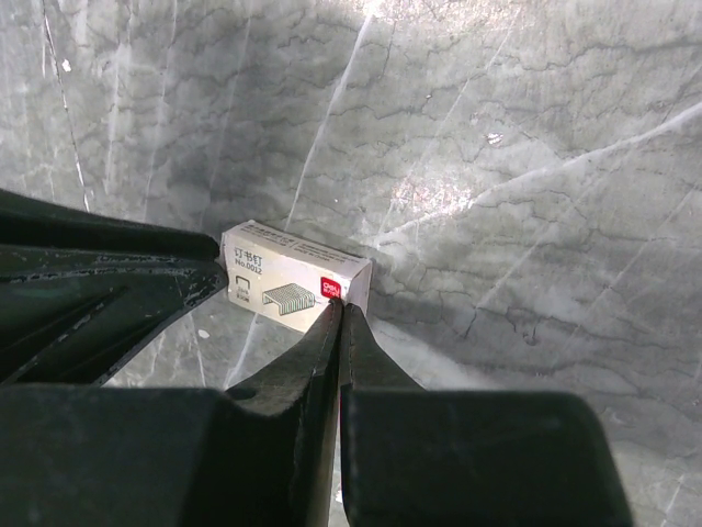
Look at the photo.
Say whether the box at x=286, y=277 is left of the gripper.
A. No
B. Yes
B. Yes
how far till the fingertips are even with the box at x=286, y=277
12 millimetres
